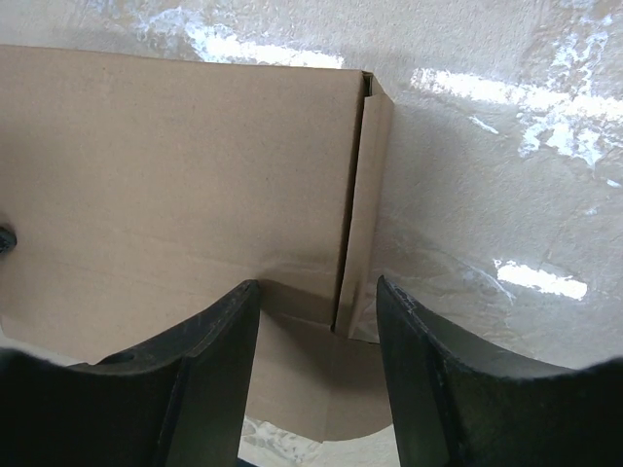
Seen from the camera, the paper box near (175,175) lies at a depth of 0.15 metres.
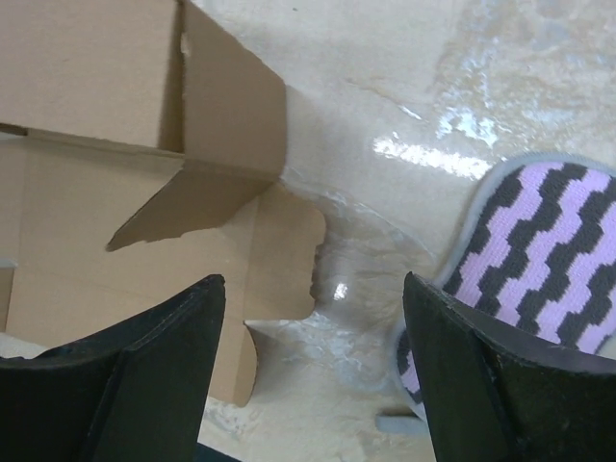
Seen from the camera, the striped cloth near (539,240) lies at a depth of 0.17 metres.
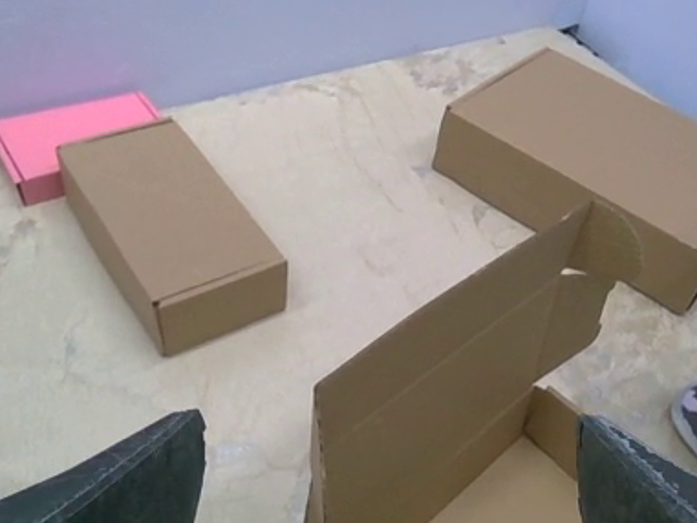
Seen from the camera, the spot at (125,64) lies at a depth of 0.65 metres.
